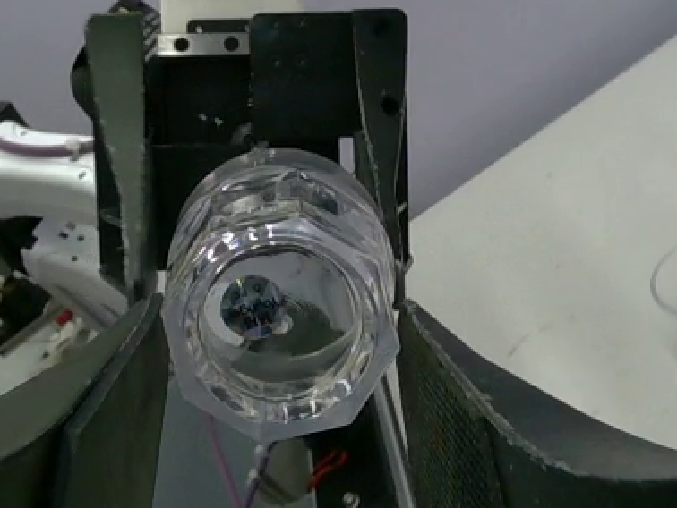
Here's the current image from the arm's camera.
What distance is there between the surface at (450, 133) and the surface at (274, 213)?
27.9 in
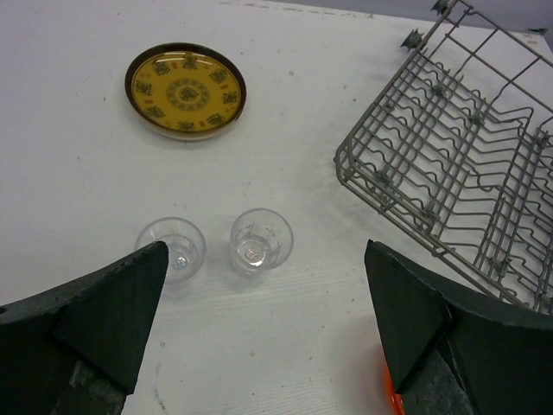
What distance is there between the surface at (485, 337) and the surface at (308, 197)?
15.1 in
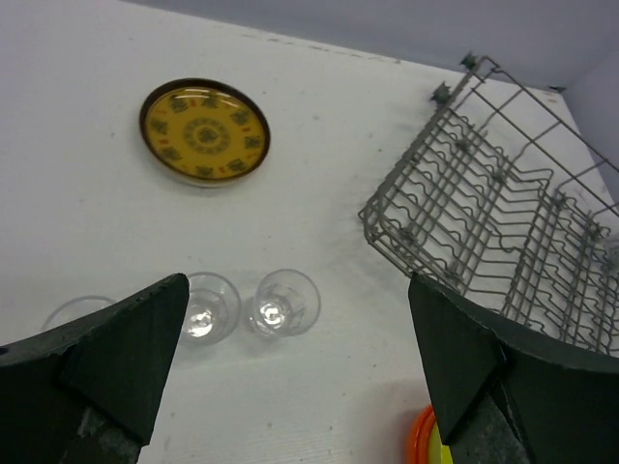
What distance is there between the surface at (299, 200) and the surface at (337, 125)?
5.9 in
